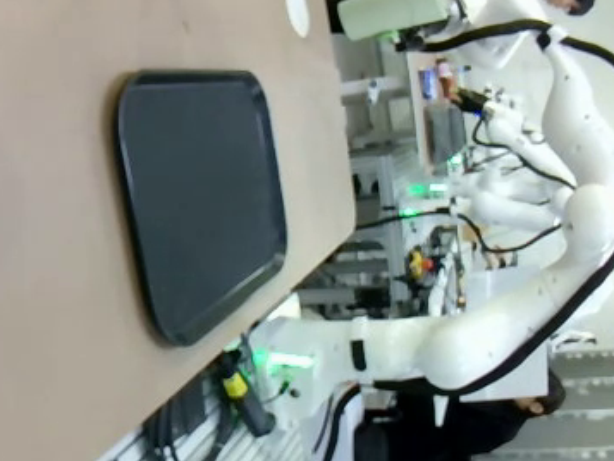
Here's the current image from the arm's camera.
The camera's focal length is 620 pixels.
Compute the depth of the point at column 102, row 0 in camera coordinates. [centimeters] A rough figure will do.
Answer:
51 centimeters
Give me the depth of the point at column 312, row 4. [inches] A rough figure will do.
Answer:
43 inches
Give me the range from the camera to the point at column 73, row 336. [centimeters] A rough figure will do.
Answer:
45 centimeters
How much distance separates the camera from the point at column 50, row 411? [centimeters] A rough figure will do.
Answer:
42 centimeters
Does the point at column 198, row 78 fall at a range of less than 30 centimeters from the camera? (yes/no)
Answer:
no
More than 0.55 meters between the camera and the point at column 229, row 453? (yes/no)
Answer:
yes
